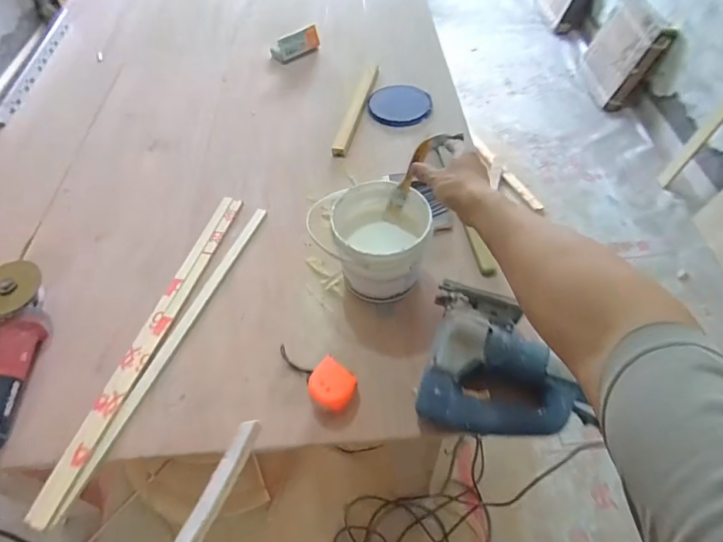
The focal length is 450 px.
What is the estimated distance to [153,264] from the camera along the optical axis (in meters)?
0.84

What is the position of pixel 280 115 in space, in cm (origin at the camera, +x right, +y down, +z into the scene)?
(-19.7, -37.9, 110.4)

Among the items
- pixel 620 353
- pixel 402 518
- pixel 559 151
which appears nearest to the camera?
pixel 620 353

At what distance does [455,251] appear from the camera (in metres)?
0.83

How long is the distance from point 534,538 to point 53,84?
1764mm

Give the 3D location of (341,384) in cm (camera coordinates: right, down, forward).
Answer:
(-2.9, 16.2, 64.9)

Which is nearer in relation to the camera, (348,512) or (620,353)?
(620,353)

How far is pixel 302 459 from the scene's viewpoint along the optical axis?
1272mm

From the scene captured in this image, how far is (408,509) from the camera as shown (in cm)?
122.7

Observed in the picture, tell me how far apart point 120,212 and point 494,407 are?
0.81 m

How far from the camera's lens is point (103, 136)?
1115 mm

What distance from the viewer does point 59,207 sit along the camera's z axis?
96.0cm

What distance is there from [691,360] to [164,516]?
1339mm

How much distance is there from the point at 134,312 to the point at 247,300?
0.21 meters

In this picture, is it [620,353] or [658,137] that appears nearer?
[620,353]

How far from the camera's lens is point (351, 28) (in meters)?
1.29

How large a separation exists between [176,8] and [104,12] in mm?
242

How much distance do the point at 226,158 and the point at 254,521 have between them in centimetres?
94.3

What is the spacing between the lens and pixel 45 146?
1093 mm

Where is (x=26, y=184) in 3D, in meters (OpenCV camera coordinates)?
(-0.745, -0.191, 1.005)

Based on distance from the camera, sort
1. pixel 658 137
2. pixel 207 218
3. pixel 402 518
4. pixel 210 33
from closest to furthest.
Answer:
pixel 207 218
pixel 402 518
pixel 210 33
pixel 658 137

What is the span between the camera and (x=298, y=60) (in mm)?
1237

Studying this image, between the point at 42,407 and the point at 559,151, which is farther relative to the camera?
the point at 559,151
